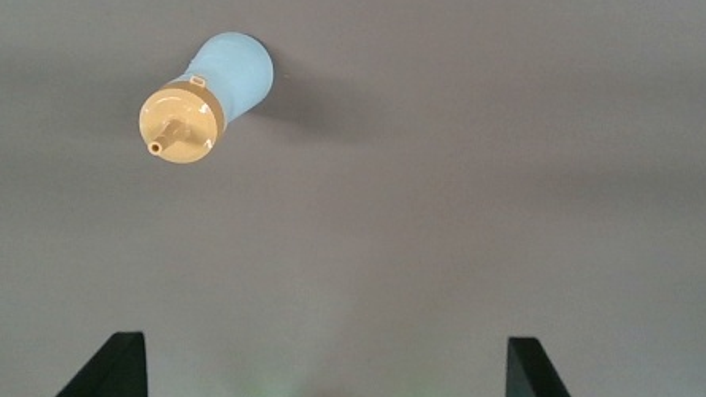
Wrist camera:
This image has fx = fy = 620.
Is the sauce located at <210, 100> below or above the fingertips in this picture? above
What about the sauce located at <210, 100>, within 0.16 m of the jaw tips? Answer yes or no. no
